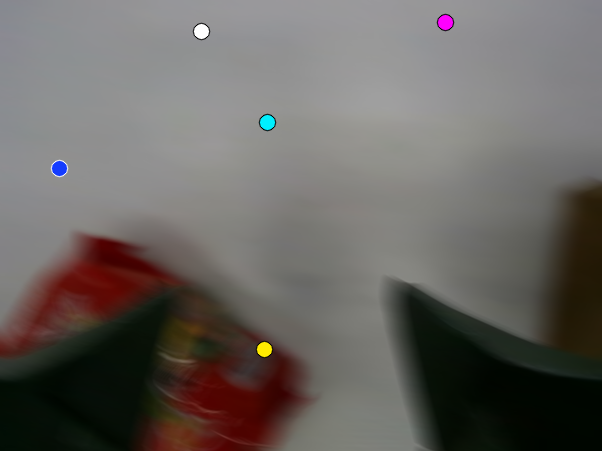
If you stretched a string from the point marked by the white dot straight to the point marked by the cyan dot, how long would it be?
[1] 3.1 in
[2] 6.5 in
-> 1
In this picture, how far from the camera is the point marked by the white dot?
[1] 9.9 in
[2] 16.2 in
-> 1
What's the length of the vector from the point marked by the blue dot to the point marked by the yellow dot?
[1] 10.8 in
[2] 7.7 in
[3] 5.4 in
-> 2
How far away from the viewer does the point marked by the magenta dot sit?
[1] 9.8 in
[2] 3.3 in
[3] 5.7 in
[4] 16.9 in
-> 1
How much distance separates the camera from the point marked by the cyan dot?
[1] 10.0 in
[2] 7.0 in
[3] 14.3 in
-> 1
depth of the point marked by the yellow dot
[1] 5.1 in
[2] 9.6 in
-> 2
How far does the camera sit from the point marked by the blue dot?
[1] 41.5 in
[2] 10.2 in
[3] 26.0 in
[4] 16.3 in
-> 2
